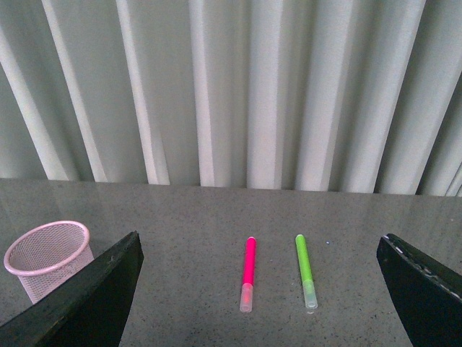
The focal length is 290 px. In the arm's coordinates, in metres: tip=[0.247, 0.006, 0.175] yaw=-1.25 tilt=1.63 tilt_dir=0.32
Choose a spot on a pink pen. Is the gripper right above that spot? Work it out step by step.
Pink pen: at (247, 271)
Spot straight below the gripper: below the image
Error right in the image: about 0.008 m
Error up in the image: about 0.234 m
Image right, in the arm's axes = (cos(yaw), sin(yaw)) = (cos(-1.25), sin(-1.25)) = (0.315, -0.949)
Image up, in the arm's axes = (-sin(yaw), cos(yaw)) = (0.949, 0.315)
Move = error right * image right + error up * image up = 0.008 * (0.315, -0.949) + 0.234 * (0.949, 0.315) = (0.225, 0.066) m
Target = tip + move = (0.247, 0.006) + (0.225, 0.066) = (0.472, 0.072) m
Distance to move = sqrt(0.225^2 + 0.066^2) = 0.234 m
Lined up (within 0.02 m)? 0.234 >= 0.02, so no
